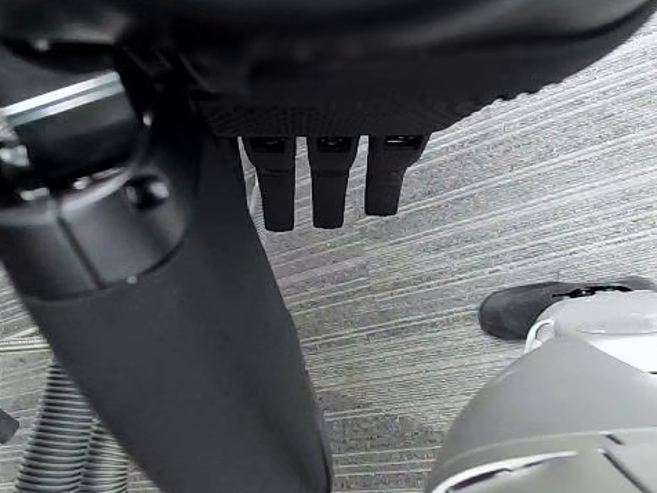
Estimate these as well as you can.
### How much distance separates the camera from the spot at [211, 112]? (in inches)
Roughly 2.6 inches.

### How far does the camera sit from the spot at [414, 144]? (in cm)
Roughly 11.1 centimetres.

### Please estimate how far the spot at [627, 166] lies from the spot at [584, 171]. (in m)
Roughly 0.044 metres.

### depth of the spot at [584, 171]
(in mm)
Roughly 519 millimetres.

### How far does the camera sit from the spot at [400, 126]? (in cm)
Roughly 7.6 centimetres.

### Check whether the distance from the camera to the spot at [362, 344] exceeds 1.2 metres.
No.

